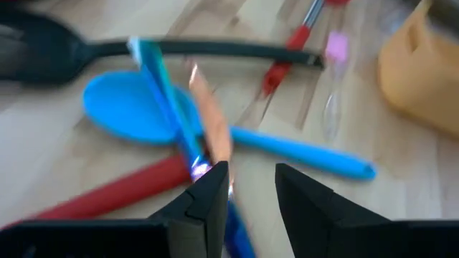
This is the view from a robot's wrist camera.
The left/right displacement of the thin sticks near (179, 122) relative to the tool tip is 56 mm to the left.
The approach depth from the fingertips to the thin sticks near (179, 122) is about 98 mm.
